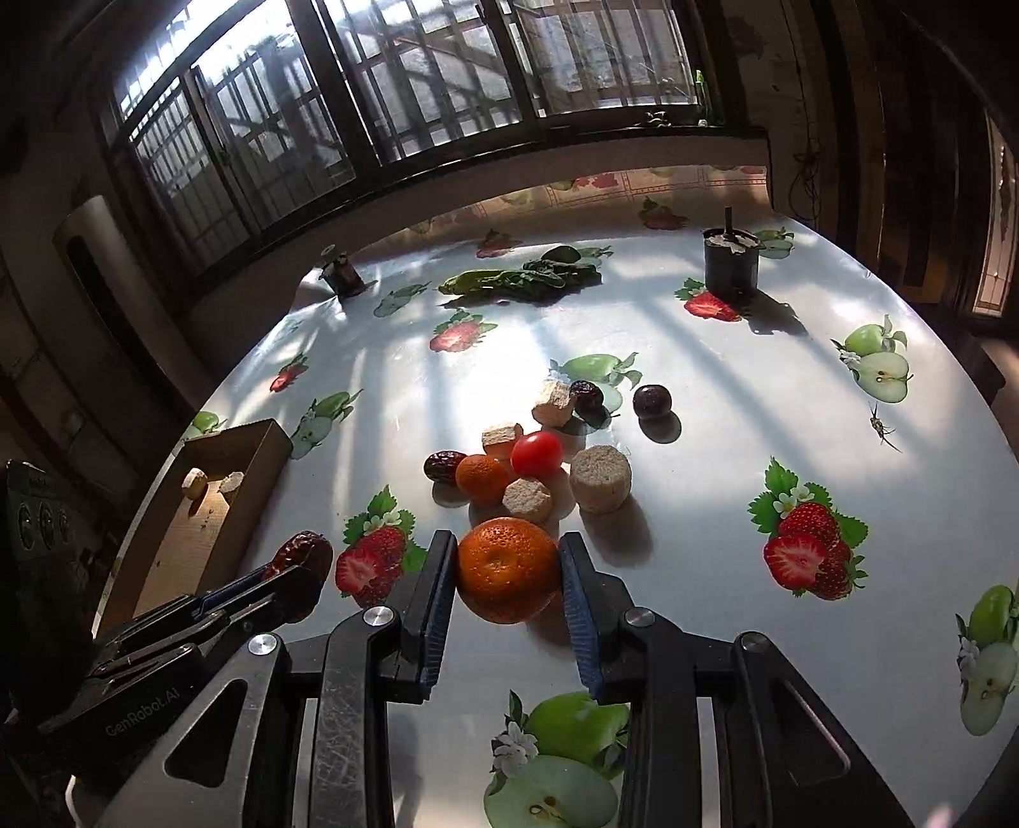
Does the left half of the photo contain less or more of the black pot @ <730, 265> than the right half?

less

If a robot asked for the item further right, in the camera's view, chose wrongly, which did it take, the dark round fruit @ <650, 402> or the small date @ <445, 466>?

the small date

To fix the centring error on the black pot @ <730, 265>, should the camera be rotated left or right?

right

